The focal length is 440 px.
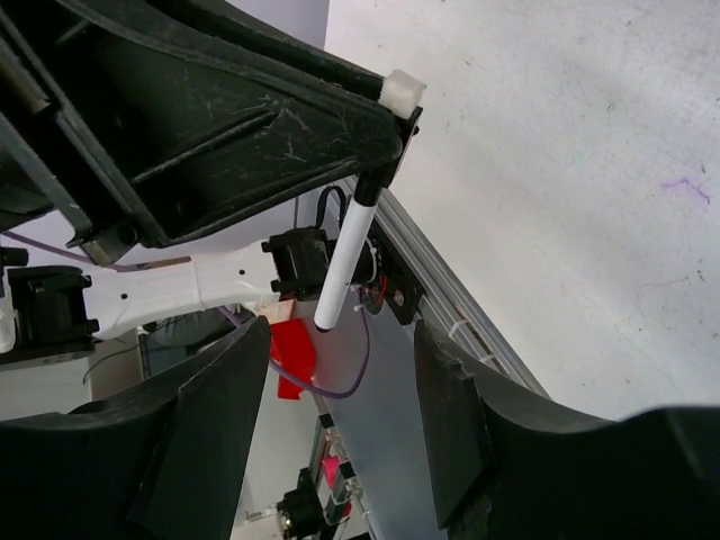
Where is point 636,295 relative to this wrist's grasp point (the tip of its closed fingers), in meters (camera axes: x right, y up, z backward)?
(0.180, 0.005, -0.126)

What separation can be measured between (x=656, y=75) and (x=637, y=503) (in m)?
0.281

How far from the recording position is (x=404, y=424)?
2.024 feet

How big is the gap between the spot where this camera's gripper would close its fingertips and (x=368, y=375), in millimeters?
571

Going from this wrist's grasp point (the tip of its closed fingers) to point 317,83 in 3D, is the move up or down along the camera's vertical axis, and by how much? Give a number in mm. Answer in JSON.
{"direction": "up", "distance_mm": 68}

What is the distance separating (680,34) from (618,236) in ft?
0.372

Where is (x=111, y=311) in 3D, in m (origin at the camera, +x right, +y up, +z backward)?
(-0.253, -0.035, -0.446)

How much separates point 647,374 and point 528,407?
25.7 centimetres

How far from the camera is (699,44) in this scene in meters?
0.222

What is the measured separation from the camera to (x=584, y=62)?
0.278m

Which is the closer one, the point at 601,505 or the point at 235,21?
the point at 601,505

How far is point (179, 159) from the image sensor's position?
0.439 feet

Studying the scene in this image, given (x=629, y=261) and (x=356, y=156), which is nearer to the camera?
(x=356, y=156)

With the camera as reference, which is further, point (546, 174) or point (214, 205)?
point (546, 174)

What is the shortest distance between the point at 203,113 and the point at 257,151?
0.019 metres

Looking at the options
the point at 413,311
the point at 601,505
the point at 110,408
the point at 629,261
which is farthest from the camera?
the point at 413,311

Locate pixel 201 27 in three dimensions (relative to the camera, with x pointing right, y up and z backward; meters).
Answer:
(-0.047, 0.074, -0.130)

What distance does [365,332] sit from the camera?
682 mm

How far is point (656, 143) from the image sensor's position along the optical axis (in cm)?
24.8

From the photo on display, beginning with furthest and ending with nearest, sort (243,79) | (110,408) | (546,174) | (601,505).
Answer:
(546,174) > (243,79) > (110,408) > (601,505)

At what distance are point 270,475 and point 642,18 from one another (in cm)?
129.9

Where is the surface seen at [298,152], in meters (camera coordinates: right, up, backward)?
(-0.018, 0.036, -0.128)

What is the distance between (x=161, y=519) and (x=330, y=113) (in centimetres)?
10.0

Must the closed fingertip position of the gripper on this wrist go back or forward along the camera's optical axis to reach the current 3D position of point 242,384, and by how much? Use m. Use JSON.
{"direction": "back", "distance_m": 0.036}

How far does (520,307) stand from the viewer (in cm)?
36.9

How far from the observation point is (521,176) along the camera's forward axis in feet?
1.123

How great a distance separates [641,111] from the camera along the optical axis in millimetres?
252
